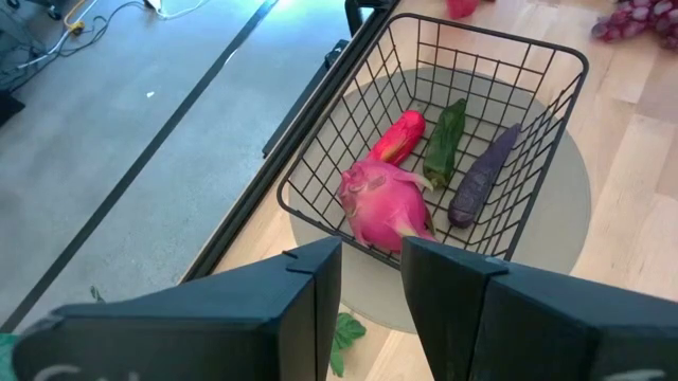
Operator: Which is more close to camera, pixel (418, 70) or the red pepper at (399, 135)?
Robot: The red pepper at (399, 135)
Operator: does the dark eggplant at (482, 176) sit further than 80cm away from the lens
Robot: No
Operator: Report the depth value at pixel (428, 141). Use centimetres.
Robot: Roughly 47.5cm
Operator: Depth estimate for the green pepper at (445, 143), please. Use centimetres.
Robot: Roughly 43.3cm
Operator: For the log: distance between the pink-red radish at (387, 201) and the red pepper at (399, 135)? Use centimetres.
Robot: Roughly 13.1cm
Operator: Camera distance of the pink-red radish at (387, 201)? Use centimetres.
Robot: Roughly 35.4cm
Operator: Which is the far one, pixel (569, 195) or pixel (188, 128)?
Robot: Pixel (188, 128)
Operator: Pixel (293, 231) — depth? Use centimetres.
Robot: Roughly 46.0cm
